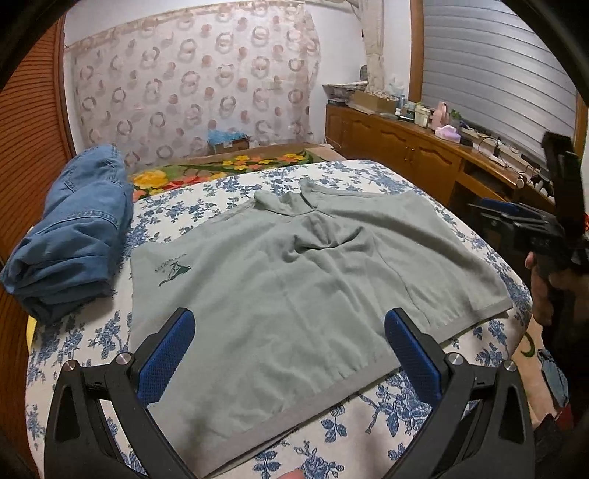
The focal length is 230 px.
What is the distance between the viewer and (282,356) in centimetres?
16.2

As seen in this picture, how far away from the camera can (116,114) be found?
124.6cm

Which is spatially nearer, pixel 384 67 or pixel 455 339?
pixel 455 339

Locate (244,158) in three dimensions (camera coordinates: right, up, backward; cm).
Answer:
(-26.6, 55.0, -128.7)

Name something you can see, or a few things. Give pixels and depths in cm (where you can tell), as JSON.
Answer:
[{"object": "floral bedsheet", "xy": [398, 405], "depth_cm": 13.0}, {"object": "folded blue denim jeans", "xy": [77, 236]}]

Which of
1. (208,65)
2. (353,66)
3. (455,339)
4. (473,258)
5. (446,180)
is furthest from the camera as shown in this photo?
(353,66)

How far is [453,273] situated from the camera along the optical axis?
0.723 ft

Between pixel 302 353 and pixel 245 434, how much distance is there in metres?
0.08

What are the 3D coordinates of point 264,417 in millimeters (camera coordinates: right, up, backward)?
(-17, -116, -125)

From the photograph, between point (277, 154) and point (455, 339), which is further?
point (277, 154)

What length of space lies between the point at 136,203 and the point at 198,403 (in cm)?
37.8

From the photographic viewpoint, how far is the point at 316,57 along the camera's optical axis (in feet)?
5.03

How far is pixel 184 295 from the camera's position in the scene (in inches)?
7.96

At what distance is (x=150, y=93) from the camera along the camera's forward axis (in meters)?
1.29

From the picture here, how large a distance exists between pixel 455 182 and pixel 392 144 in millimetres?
568

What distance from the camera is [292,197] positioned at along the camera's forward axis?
0.32m

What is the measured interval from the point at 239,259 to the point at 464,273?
277 mm

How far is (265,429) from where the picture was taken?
0.12 metres
